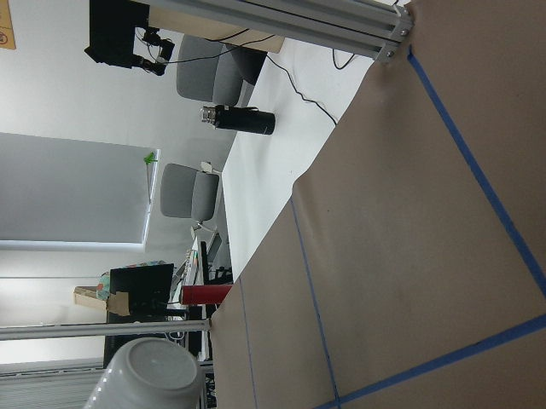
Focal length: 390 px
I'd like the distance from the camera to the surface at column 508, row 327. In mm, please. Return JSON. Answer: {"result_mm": 366}
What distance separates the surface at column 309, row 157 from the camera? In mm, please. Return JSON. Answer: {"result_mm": 1007}
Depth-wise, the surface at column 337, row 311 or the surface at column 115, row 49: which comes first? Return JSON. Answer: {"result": "surface at column 337, row 311"}
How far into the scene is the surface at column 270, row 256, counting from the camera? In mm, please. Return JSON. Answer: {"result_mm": 937}
